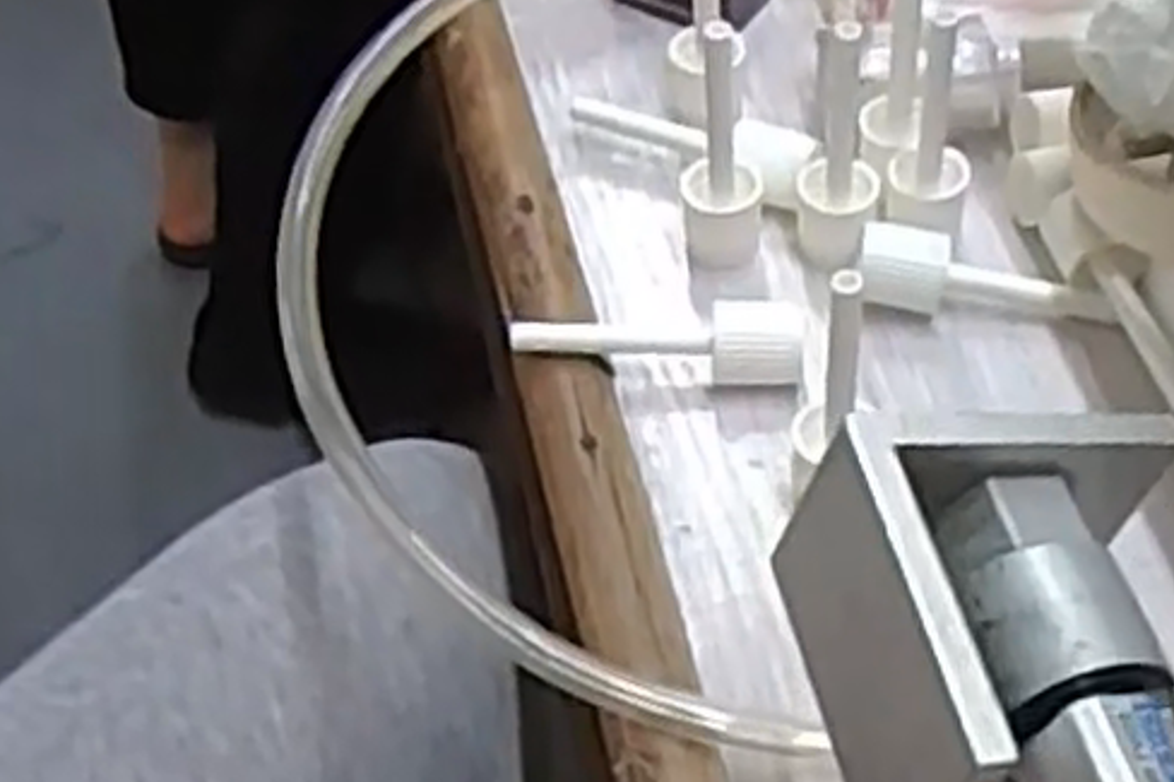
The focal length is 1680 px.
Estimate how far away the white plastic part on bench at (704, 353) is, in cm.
37.8
